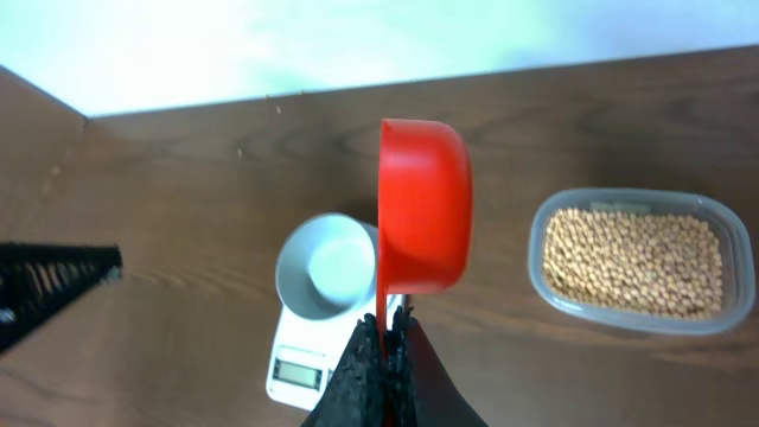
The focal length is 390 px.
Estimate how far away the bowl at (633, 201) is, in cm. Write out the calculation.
True size ≈ 12.4 cm
Edge pixels: (637, 330), (647, 189)
Size in pixels = √((647 - 637)² + (330 - 189)²) = 141 px
Depth = focal length · true size / size in pixels = 390 · 12.4 / 141 = 34.3 cm
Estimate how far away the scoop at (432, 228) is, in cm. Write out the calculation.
True size ≈ 2.5 cm
Edge pixels: (379, 228), (470, 229)
Size in pixels = √((470 - 379)² + (229 - 228)²) = 91 px
Depth = focal length · true size / size in pixels = 390 · 2.5 / 91 = 10.7 cm
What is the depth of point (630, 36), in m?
0.443
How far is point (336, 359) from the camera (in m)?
0.435
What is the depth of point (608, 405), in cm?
34.8
